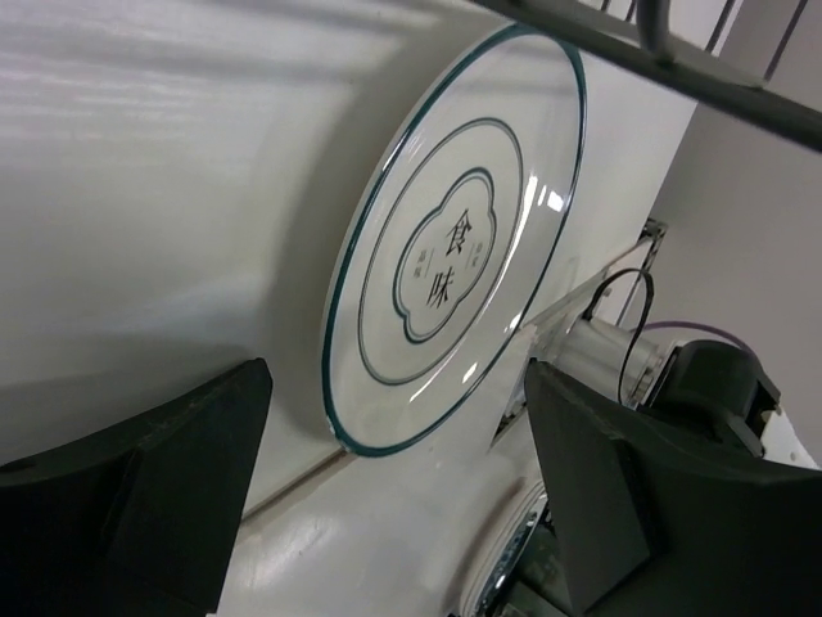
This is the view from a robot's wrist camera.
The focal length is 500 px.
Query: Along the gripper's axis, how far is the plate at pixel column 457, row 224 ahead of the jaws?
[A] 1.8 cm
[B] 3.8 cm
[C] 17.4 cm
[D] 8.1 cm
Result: [D] 8.1 cm
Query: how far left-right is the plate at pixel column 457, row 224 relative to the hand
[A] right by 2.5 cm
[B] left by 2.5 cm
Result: [A] right by 2.5 cm
